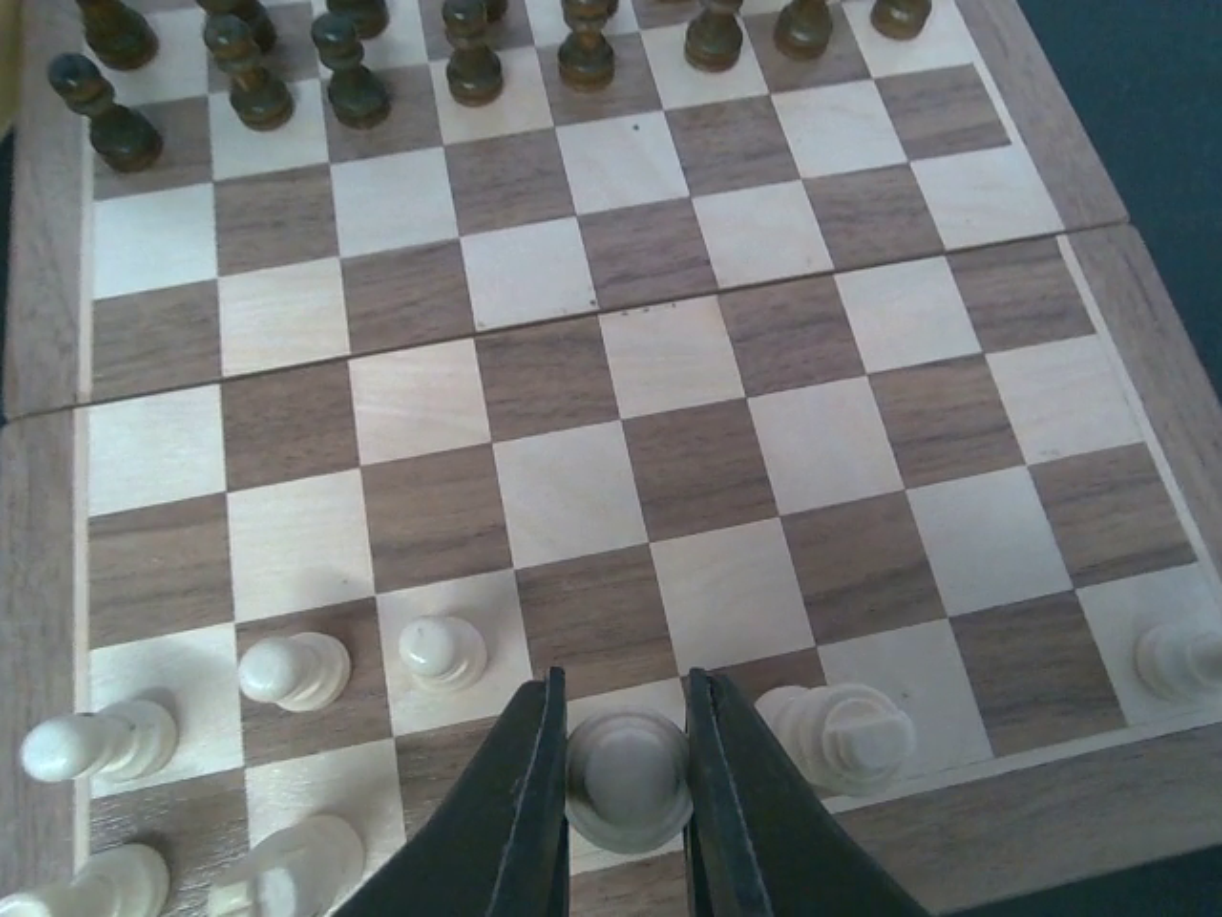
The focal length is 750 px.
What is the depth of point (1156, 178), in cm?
23.2
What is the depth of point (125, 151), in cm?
19.2
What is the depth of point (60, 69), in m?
0.174
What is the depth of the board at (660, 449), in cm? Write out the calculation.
Actual size ≈ 25.4 cm
Endpoints: (83, 458), (1158, 442)
Apparent size = sqrt((1158 - 83)^2 + (458 - 442)^2) = 1075 px
Depth = focal length * actual size / apparent size = 750 * 25.4 / 1075 = 17.7 cm
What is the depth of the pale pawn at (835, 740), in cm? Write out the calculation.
Actual size ≈ 1.5 cm
Endpoints: (835, 686), (835, 789)
Apparent size = 789 - 686 = 103 px
Depth = focal length * actual size / apparent size = 750 * 1.5 / 103 = 10.9 cm
